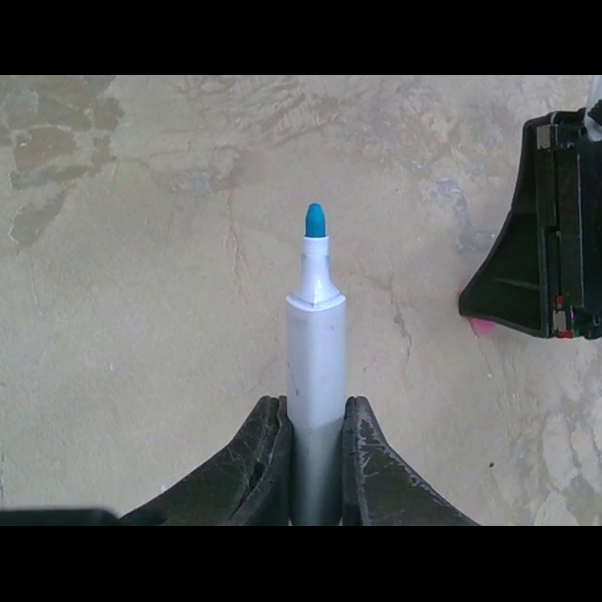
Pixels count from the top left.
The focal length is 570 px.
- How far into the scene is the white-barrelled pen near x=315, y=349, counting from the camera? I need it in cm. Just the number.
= 11.5
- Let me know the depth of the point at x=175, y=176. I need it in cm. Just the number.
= 30.0
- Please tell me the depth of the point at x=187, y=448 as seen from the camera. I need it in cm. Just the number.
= 25.7
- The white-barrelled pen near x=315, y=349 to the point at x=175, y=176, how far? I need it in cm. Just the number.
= 21.0
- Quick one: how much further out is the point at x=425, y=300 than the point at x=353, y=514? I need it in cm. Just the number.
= 25.3
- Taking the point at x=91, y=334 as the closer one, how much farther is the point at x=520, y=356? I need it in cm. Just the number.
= 7.8
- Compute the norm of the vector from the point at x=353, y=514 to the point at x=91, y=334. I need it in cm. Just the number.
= 21.1
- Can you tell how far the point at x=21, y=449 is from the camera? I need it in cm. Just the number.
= 23.6
